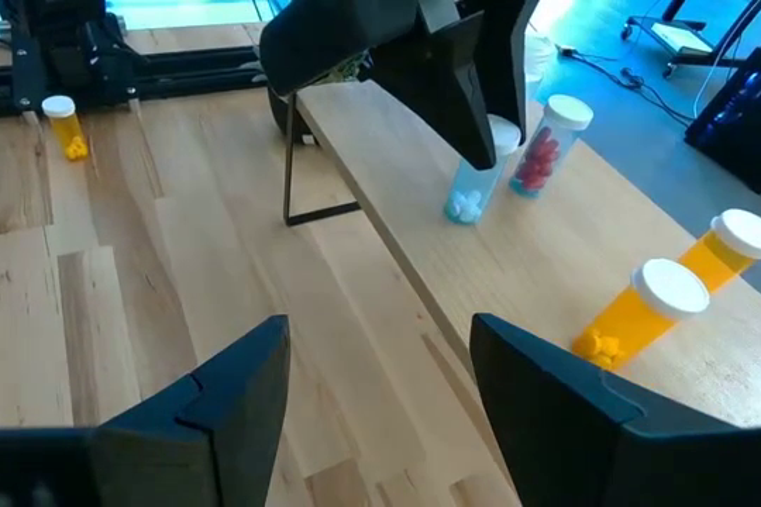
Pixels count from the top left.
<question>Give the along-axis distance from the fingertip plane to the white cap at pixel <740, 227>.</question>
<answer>10.4 centimeters</answer>
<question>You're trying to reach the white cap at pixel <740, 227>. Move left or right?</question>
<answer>right</answer>
